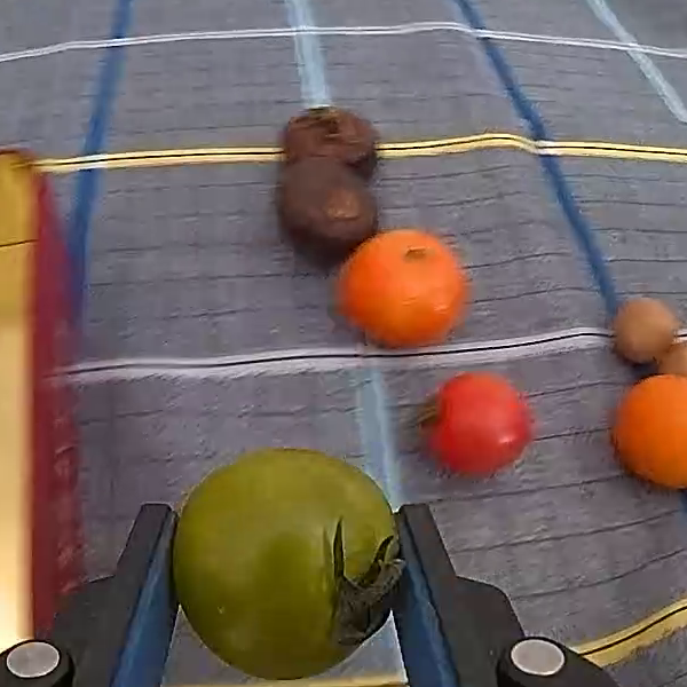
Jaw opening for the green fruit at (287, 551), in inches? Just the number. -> 1.4
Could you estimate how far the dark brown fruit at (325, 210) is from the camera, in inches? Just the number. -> 9.5
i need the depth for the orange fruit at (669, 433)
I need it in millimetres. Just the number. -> 189
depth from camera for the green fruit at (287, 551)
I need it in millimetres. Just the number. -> 96
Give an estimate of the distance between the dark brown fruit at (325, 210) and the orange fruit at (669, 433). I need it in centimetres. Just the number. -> 13.6
